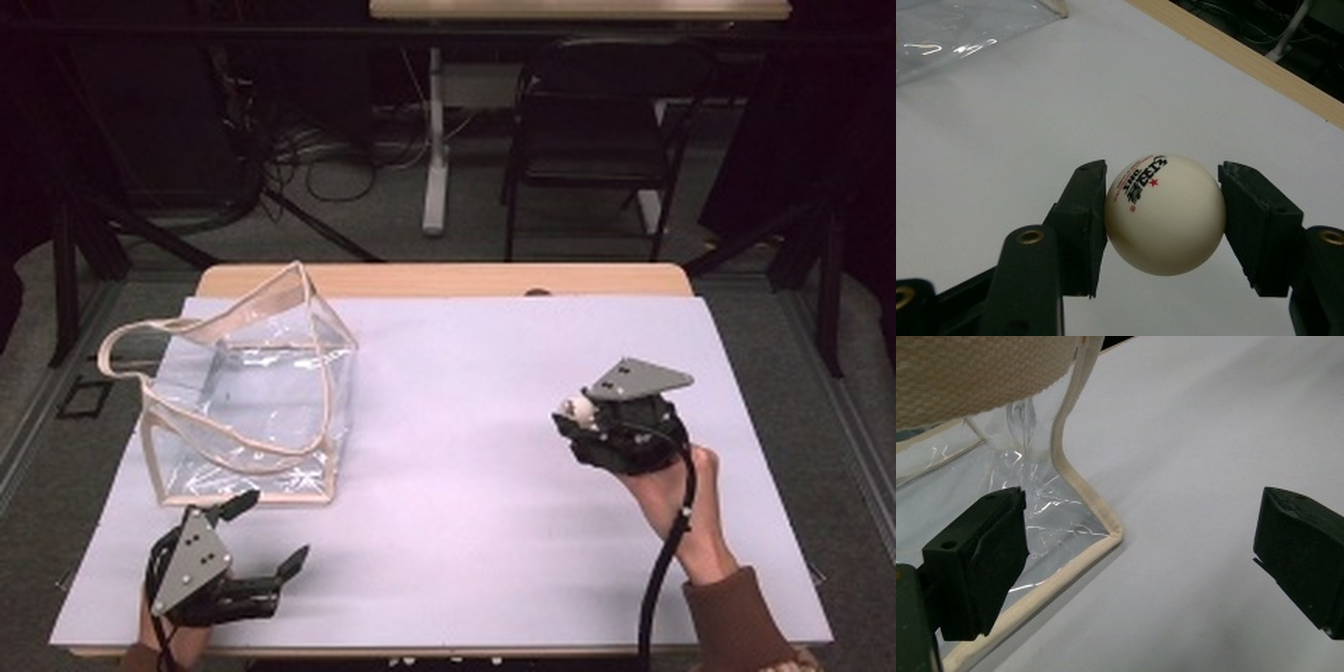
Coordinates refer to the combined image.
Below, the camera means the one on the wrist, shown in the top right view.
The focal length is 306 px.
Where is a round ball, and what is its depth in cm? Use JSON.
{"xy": [1167, 213], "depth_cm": 8.5}
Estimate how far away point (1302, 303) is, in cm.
6.8
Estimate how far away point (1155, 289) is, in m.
0.217
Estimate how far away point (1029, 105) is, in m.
0.292
